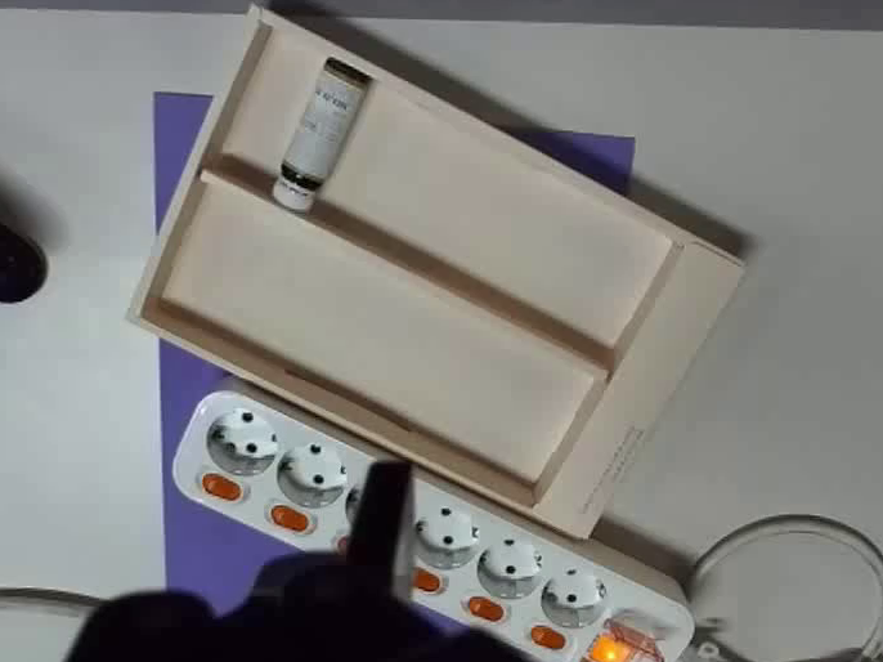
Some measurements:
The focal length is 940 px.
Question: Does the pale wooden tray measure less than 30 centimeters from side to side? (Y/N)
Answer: Y

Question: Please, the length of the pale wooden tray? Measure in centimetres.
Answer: around 29 centimeters

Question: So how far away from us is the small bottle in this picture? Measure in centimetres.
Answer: around 48 centimeters

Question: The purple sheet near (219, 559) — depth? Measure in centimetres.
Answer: around 59 centimeters

